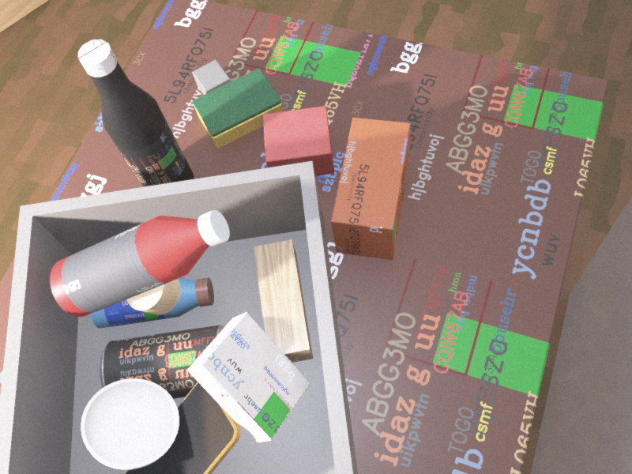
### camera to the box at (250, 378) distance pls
583 mm.

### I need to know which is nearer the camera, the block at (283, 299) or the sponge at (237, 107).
The block.

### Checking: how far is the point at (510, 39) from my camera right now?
1687 mm.

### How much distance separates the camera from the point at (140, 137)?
682 mm.

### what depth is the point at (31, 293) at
642 mm.

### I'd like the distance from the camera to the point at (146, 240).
590 mm.

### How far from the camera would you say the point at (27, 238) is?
657 mm.

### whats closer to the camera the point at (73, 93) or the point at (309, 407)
The point at (309, 407).

